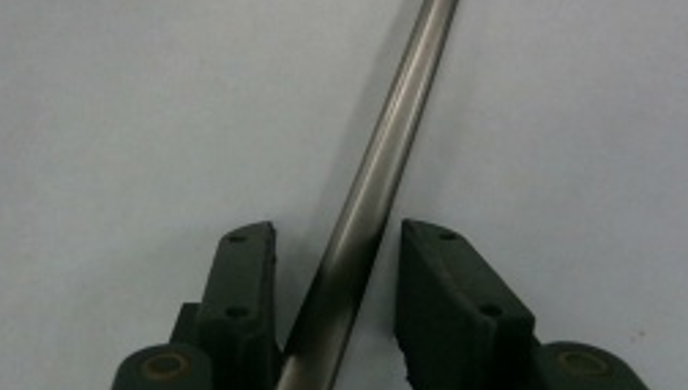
Query: Does the spot at pixel (6,162) lie beyond 6 inches of the camera? Write 1 for yes and 0 for no.
Result: 0
Query: Does the spot at pixel (443,124) lie beyond 7.2 inches of the camera? Write 1 for yes and 0 for no.
Result: 0
Query: Does the spot at pixel (541,137) lie beyond 2 inches of the camera? Write 1 for yes and 0 for no.
Result: 1
Query: Does the spot at pixel (432,140) lie beyond 2 inches of the camera? Write 1 for yes and 0 for no.
Result: 1
Query: Does the spot at pixel (656,36) lie beyond 2 inches of the camera? Write 1 for yes and 0 for no.
Result: 1
Query: Does the spot at pixel (285,276) lie beyond 6 inches of the camera? Write 1 for yes and 0 for no.
Result: 0
Query: Length of the straight line joining the spot at pixel (6,162) and the spot at pixel (443,124)? In inches, please. No need to be exact.
Result: 3
